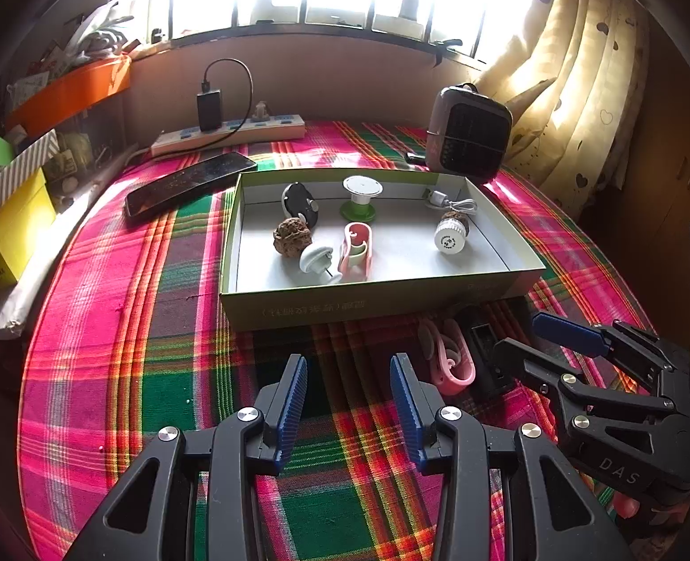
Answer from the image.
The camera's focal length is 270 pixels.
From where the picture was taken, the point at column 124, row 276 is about 17.7 cm away.
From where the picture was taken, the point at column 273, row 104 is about 47.7 cm away.
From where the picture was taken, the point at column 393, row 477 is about 11.1 cm away.
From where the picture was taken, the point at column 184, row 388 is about 13.0 cm away.
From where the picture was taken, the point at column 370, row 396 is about 14.3 cm away.
